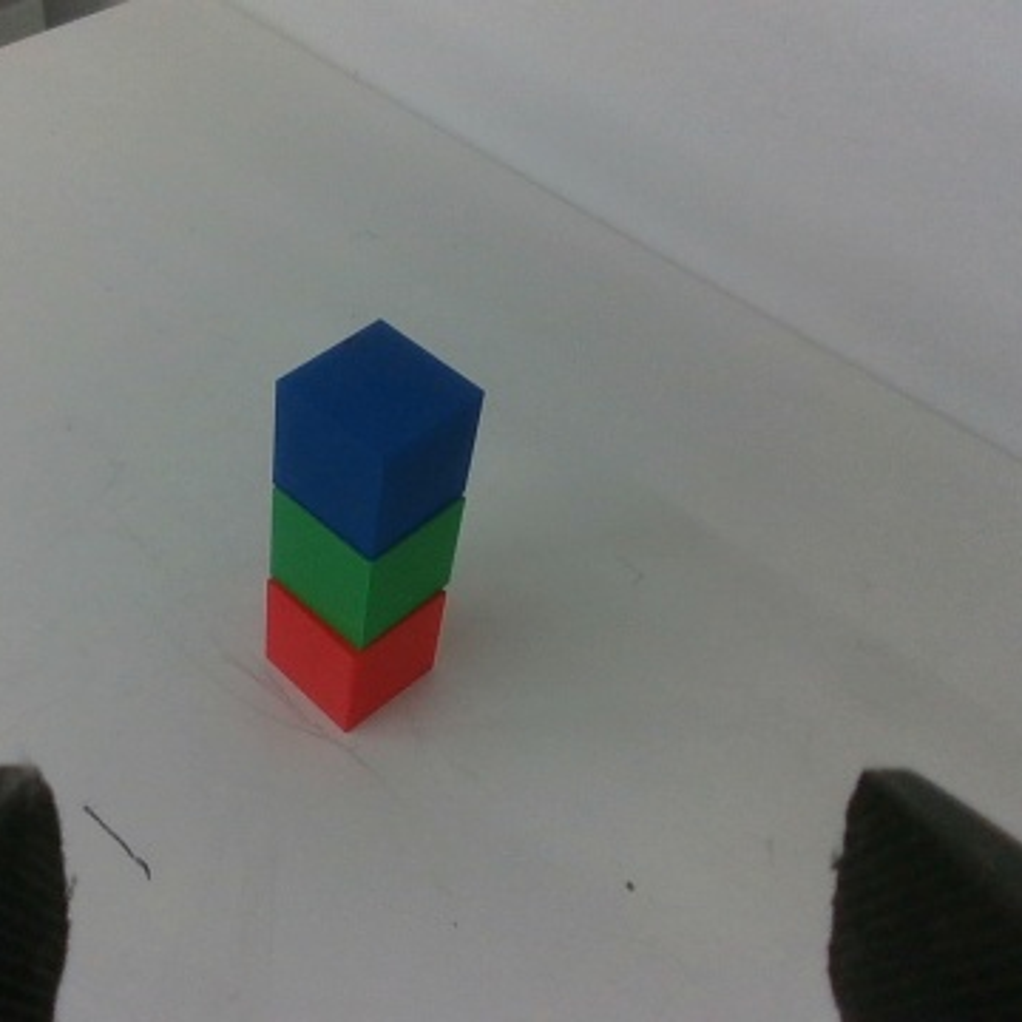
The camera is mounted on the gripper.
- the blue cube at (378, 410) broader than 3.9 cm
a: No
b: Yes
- b
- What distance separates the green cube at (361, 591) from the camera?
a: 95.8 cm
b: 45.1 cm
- b
